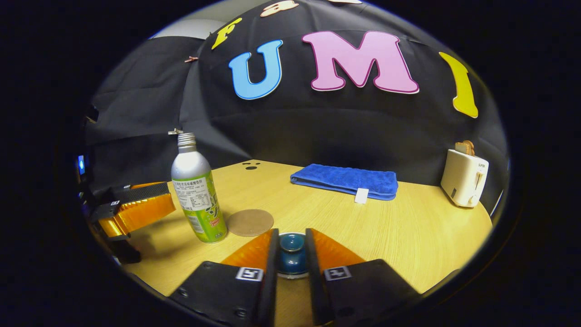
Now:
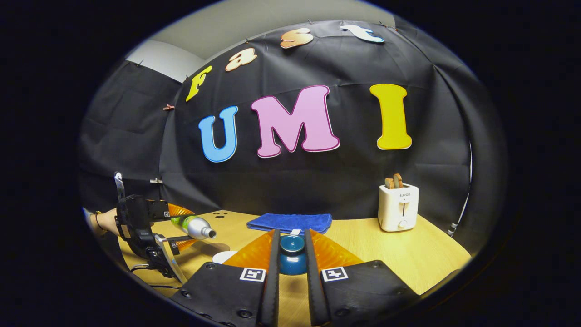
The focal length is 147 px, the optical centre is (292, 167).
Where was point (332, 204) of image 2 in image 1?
[397, 160]
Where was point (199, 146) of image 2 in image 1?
[230, 85]
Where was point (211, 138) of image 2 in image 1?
[245, 75]
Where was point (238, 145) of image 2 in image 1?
[283, 77]
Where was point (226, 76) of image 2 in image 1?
[262, 20]
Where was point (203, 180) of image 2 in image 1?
[233, 125]
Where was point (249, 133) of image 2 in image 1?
[300, 65]
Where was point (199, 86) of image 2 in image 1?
[227, 34]
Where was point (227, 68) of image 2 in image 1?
[262, 15]
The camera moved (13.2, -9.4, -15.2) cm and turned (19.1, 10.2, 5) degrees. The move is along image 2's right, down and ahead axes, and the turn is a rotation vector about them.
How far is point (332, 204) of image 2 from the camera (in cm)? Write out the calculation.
In image 1: (397, 160)
Lens distortion: too large to triangulate
Depth by eye ~ 64.1 cm
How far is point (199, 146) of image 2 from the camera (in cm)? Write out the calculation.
In image 1: (230, 85)
Lens distortion: too large to triangulate
Depth by eye ~ 88.6 cm
